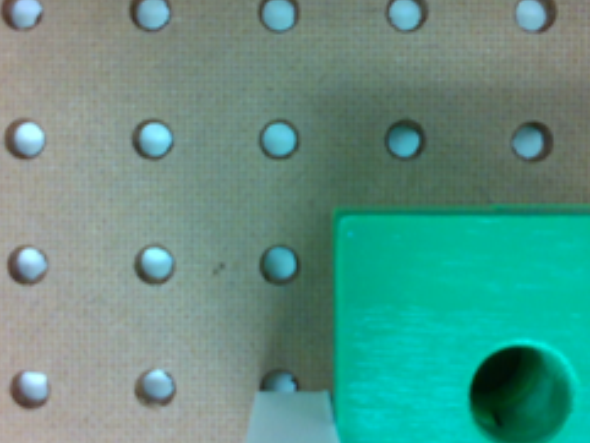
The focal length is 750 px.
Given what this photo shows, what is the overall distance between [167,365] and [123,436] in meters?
0.017

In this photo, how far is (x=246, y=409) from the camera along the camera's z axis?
15.1 cm

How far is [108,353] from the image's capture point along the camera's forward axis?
0.494 ft

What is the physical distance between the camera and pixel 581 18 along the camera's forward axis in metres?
0.143

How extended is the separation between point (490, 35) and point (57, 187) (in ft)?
0.292

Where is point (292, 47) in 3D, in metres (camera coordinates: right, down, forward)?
(0.000, -0.034, 0.145)

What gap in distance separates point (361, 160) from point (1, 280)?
74 millimetres

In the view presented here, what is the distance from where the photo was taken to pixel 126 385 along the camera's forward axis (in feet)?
0.495

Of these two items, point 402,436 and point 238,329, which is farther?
point 238,329

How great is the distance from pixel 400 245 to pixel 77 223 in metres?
0.069

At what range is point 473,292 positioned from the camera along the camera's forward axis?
0.370ft

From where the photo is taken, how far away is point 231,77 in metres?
0.145

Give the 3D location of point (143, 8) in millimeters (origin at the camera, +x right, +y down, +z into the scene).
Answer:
(-30, -42, 148)

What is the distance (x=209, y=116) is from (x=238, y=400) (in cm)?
5.6

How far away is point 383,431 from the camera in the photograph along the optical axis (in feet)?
0.377

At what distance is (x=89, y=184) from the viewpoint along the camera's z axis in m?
0.148

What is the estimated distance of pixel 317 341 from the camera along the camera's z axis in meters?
0.149

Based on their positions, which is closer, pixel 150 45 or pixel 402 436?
pixel 402 436

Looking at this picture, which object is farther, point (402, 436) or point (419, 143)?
point (419, 143)

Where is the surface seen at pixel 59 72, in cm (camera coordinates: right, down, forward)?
(-4.5, -2.9, 14.6)

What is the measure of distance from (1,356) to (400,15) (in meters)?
0.103
